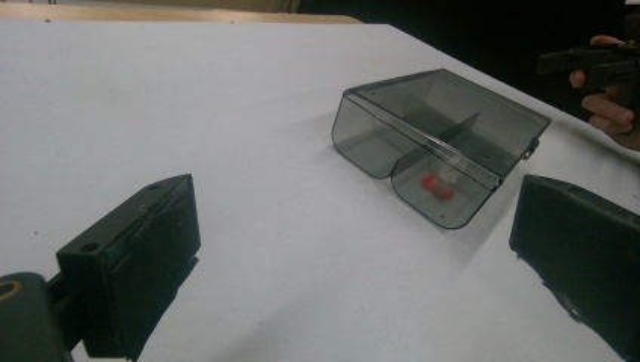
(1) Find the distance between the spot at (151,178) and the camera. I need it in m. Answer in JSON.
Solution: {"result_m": 0.191}
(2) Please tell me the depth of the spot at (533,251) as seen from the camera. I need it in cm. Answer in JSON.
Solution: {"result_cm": 8.6}
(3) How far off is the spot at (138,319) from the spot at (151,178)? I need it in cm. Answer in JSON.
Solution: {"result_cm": 14.3}
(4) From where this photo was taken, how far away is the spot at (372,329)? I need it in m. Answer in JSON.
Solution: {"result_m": 0.157}
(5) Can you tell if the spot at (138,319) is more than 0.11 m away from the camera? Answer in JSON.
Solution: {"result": false}
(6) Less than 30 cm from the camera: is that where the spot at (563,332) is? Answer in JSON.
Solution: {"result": true}
